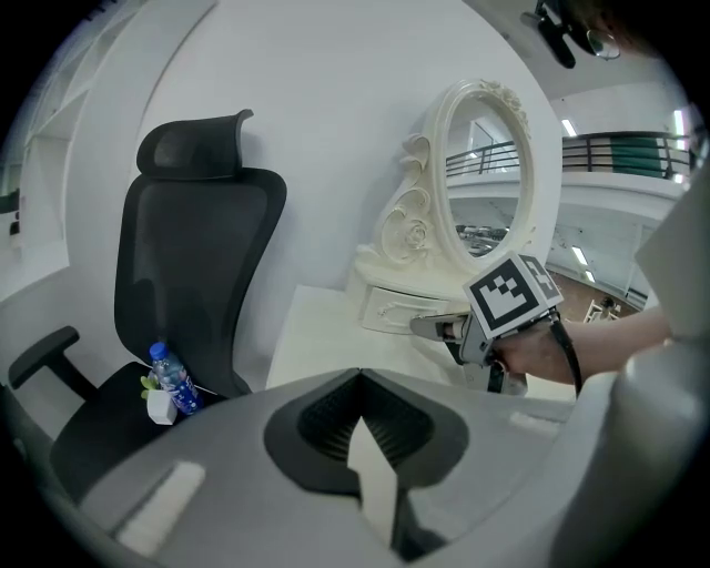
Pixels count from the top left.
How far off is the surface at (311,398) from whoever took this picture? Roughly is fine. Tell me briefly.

Approximately 7 cm.

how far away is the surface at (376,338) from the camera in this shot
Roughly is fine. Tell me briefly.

Looks like 27 cm.

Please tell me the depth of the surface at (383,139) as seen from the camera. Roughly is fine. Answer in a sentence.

It's roughly 36 cm from the lens.

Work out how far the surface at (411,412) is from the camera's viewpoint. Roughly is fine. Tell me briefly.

Depth: 6 cm.

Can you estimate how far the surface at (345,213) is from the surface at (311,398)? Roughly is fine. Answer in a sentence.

My estimate is 43 cm.

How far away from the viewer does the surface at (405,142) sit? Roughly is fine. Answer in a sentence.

Its depth is about 32 cm.

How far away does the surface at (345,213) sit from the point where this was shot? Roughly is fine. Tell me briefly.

42 cm or so.

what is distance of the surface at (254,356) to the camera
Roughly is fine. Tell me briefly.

Close to 47 cm.

